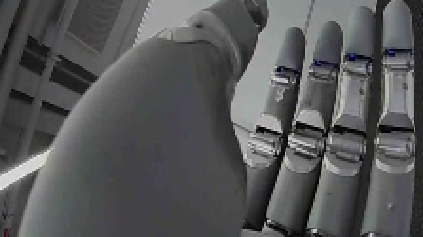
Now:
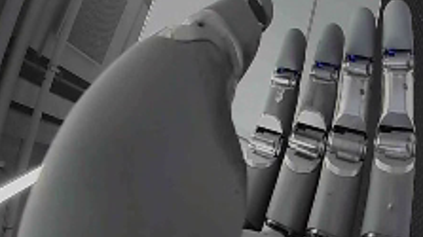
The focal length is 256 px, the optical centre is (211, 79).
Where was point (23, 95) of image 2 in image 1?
[24, 84]
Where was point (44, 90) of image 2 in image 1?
[44, 78]
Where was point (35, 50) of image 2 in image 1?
[35, 39]
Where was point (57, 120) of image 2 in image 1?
[57, 108]
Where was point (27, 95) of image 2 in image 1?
[27, 84]
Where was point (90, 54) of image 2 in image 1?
[89, 42]
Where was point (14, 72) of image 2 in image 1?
[14, 61]
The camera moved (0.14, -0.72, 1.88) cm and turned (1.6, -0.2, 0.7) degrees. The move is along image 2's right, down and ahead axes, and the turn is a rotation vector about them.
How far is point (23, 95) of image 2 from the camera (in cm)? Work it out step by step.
In image 1: (24, 84)
Lens distortion: too large to triangulate
Depth by eye ≈ 215.2 cm
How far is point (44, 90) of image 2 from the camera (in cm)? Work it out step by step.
In image 1: (44, 78)
Lens distortion: too large to triangulate
Depth by eye ≈ 199.1 cm
